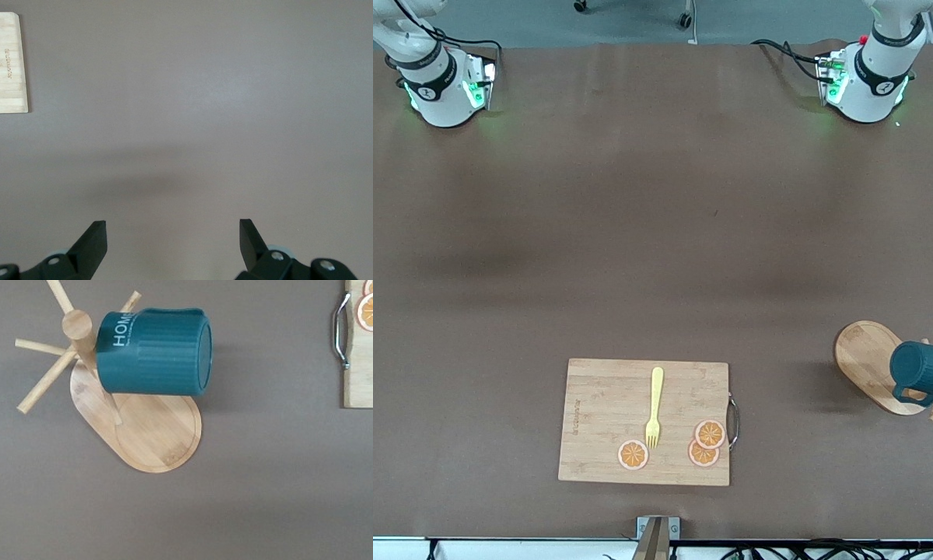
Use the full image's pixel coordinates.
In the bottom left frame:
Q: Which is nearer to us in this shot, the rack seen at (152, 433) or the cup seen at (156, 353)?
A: The cup
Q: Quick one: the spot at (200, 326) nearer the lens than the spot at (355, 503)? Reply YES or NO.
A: YES
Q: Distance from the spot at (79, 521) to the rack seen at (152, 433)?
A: 6.8 inches
